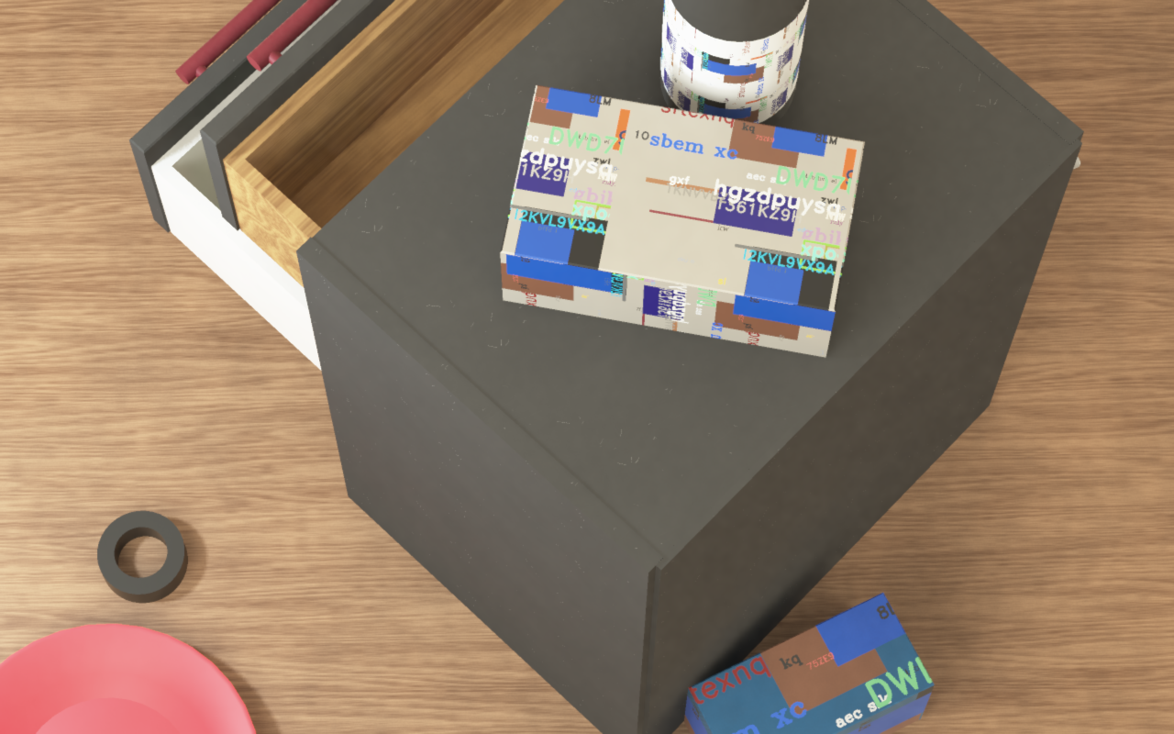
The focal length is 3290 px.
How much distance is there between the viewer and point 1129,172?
6.863 ft

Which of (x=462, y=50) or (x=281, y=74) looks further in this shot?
(x=462, y=50)

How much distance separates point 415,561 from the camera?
6.568ft

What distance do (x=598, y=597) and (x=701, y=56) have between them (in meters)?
0.300

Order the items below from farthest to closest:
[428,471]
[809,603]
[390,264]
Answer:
[809,603], [428,471], [390,264]

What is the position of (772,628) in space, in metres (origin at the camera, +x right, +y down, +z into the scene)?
(0.112, 0.158, 1.986)

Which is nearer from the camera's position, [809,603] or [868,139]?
[868,139]

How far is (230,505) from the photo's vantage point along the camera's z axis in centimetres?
201.4

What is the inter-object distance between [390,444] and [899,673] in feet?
1.077

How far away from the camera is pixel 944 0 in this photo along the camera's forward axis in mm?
2133

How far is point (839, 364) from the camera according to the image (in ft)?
5.320

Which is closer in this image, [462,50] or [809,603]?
[462,50]

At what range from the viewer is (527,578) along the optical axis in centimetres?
180.0

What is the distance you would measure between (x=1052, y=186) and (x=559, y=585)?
33.6cm

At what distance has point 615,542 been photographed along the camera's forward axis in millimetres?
1589

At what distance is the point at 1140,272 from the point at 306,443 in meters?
0.533

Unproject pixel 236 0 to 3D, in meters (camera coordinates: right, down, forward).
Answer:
(-0.227, -0.238, 2.132)

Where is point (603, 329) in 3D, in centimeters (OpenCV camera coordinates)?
(0.8, -1.8, 162.7)

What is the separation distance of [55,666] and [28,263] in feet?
0.878

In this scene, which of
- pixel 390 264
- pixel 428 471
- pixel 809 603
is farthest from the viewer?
pixel 809 603

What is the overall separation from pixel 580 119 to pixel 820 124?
14.0 centimetres

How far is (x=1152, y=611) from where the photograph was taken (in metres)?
1.992

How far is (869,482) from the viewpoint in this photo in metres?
1.886
